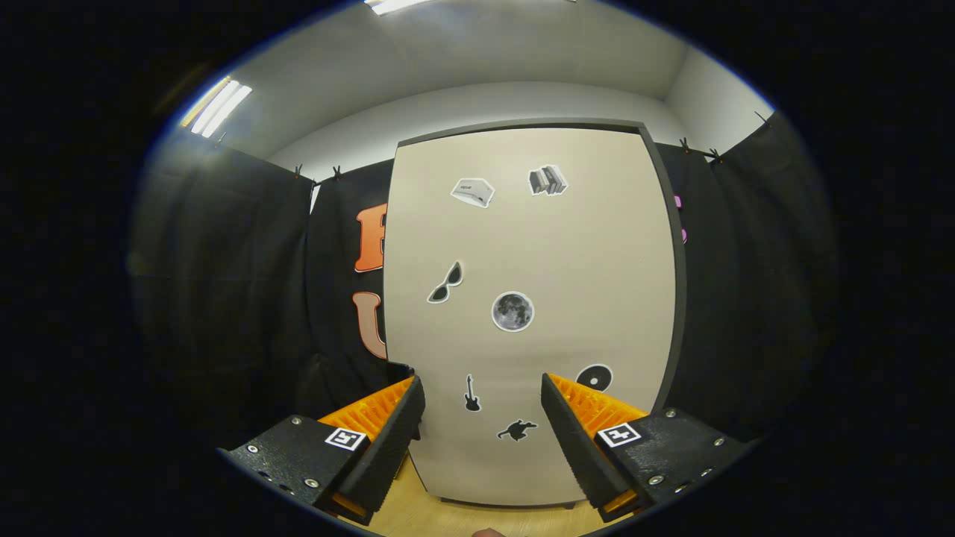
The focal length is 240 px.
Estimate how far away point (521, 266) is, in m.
0.268
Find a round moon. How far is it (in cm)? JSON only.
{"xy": [512, 308], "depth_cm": 26.7}
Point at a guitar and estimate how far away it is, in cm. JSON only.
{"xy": [472, 400], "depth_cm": 26.9}
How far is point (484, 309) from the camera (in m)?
0.273
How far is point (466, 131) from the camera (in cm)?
29.6
